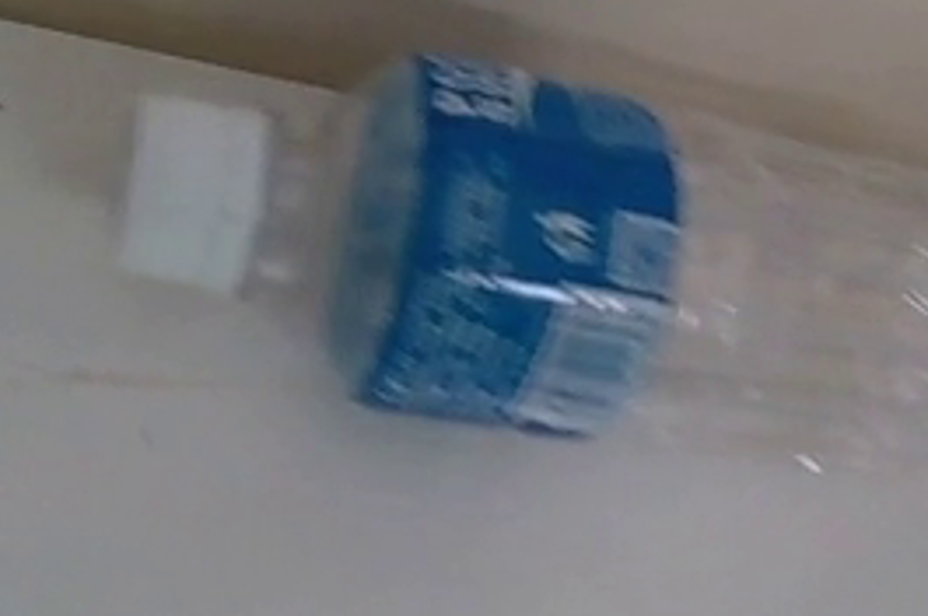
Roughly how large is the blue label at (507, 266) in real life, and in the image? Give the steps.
Physical size ≈ 5.9 cm
Opposite edges: (484, 423), (536, 80)
Size in the image = √((536 − 484)² + (423 − 80)²) = 347 px
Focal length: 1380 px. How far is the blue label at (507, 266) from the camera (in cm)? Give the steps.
Depth = focal length × physical size / size in the image = 1380 × 5.9 / 347 = 23.5 cm
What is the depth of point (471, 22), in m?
0.280
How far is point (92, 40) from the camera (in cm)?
26.7
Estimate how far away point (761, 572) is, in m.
0.290
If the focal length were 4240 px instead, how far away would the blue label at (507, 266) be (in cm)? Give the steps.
Depth = focal length × physical size / size in the image = 4240 × 5.9 / 347 = 72.1 cm
